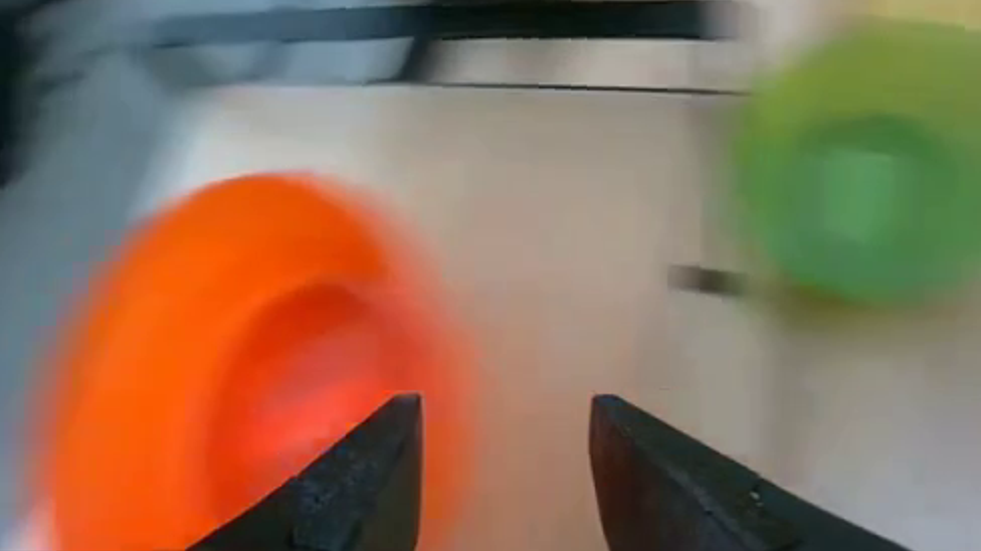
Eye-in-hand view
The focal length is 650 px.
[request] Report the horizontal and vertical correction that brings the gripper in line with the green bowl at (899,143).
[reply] right 7.5 in and up 1.0 in
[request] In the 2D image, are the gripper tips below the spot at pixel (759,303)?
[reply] yes
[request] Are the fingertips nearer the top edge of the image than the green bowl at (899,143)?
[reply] no
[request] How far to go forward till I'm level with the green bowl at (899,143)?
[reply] approximately 7.8 in
